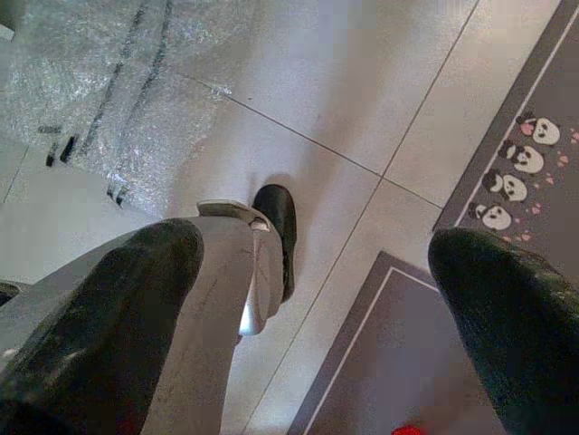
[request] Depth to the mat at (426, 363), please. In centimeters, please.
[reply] 62.5
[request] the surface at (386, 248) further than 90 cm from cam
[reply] No.
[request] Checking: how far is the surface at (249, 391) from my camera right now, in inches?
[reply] 25.9
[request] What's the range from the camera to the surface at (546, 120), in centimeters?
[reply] 57.2
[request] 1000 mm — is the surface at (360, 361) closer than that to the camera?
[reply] Yes.
